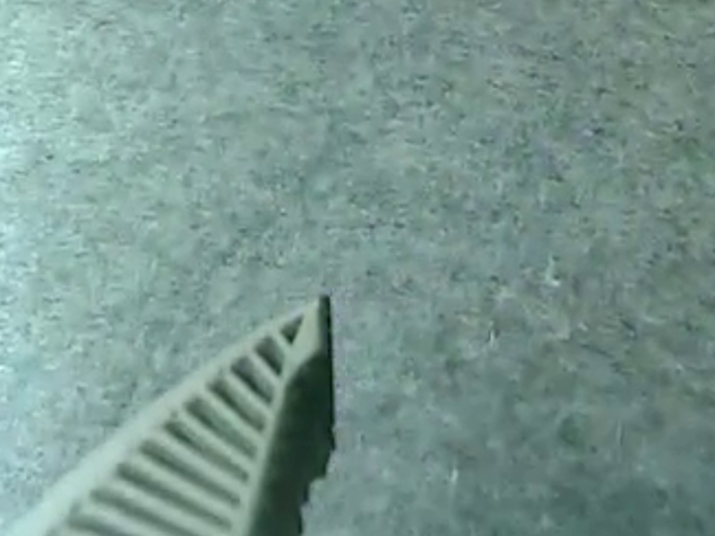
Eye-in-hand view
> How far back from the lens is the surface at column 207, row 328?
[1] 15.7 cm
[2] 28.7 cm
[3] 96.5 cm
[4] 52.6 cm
2
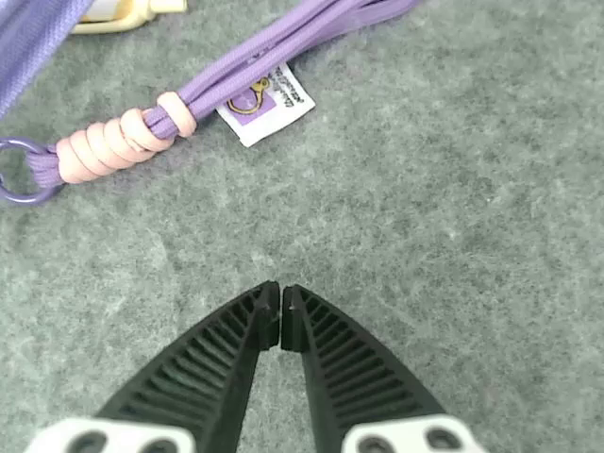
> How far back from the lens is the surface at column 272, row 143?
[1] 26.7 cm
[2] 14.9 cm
2
